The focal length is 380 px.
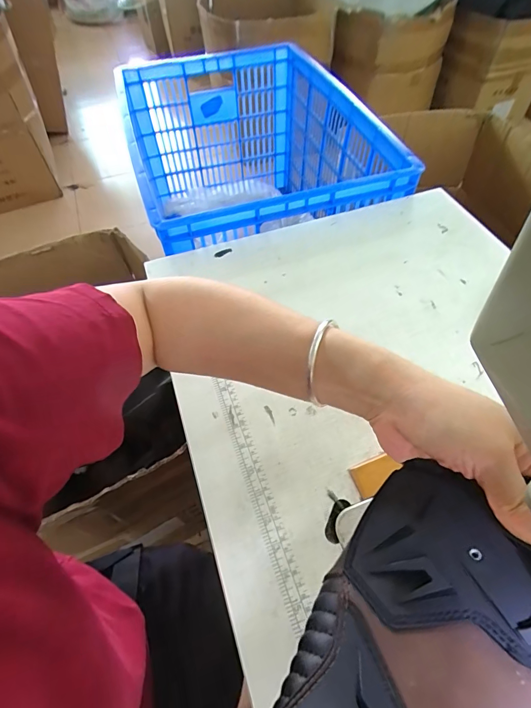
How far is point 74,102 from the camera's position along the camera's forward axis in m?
2.177

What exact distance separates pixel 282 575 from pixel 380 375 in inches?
9.04

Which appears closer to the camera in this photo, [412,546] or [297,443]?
[412,546]

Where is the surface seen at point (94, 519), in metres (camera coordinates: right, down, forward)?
(-0.298, 0.289, 0.653)

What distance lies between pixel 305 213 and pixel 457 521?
0.554 meters

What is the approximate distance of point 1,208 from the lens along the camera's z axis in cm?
183.3

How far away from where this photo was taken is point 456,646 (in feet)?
0.556

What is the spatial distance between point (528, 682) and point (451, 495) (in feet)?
0.267

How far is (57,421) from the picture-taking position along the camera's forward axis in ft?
0.738

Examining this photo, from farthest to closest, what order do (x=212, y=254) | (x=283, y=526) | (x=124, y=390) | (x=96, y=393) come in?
(x=212, y=254), (x=283, y=526), (x=124, y=390), (x=96, y=393)

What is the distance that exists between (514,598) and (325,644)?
9.2 centimetres

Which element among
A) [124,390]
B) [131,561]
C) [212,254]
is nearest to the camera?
[124,390]

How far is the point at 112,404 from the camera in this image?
288mm

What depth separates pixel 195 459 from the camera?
413mm

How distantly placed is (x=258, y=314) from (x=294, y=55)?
38.93 inches

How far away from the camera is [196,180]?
1171 mm

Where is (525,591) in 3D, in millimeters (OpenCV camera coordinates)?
(123, 112, 177)

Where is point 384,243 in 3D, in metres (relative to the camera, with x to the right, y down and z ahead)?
(0.184, -0.171, 0.579)

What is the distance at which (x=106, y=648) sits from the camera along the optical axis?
25.5cm

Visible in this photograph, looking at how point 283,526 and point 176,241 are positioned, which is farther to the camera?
point 176,241

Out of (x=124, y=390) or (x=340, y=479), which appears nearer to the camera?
(x=124, y=390)

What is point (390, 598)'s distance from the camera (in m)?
0.187

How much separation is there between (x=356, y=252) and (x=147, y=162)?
30.97 inches
